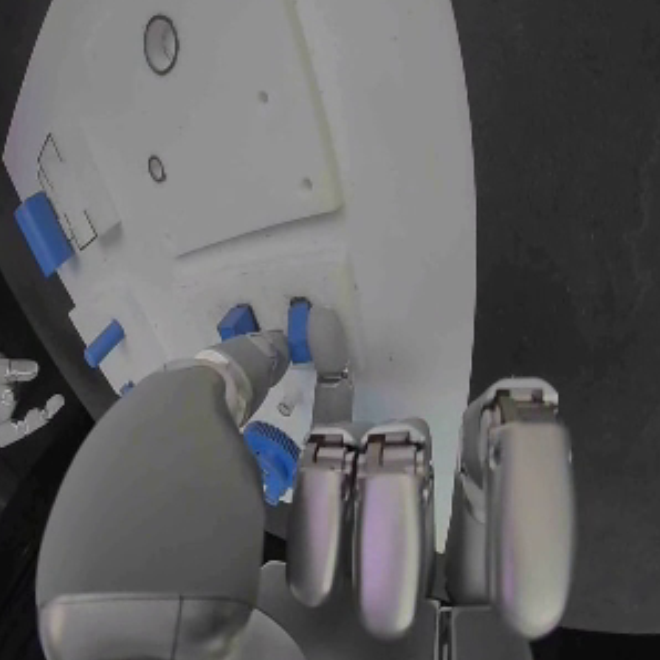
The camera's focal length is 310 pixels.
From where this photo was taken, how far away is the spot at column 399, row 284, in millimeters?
Around 128 millimeters.
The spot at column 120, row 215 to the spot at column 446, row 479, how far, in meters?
~0.253 meters
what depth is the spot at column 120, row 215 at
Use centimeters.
Approximately 16.8 centimeters.
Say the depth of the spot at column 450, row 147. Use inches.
Around 3.7 inches.
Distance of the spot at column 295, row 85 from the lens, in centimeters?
Roughly 9.5 centimeters from the viewpoint.
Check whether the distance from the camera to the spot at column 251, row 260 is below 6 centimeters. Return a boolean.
False
